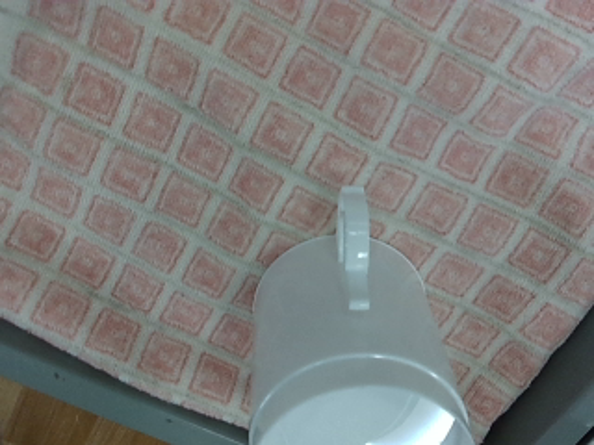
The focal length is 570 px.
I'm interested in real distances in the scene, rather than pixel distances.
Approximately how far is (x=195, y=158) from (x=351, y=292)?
8.3cm

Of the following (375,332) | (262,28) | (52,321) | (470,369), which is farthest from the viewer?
(470,369)

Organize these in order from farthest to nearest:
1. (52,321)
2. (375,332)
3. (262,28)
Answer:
(52,321) → (262,28) → (375,332)

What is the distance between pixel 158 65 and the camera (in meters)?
0.20

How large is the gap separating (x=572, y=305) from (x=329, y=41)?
0.455 feet

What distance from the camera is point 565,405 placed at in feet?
0.75

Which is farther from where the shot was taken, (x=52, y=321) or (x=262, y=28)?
(x=52, y=321)

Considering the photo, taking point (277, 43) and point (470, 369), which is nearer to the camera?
point (277, 43)

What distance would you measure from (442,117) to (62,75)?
0.14m

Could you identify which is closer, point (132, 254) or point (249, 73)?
point (249, 73)

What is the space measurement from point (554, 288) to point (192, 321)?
0.479 feet

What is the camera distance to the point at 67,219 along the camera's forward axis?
225 millimetres

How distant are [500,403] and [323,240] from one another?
0.11 m

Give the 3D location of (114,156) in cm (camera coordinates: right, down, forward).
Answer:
(-7.2, -2.4, 21.3)

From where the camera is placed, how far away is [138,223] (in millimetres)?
223

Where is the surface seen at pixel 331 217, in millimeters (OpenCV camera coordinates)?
(10, -2, 215)

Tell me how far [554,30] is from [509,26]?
0.55 inches

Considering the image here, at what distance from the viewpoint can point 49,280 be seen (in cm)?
22.6

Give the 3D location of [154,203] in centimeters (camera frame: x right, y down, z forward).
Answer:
(-5.8, -0.7, 22.0)

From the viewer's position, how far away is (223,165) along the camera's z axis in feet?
0.69

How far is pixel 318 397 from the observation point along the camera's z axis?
156mm

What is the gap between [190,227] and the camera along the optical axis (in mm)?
223

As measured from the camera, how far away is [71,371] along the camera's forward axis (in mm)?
224
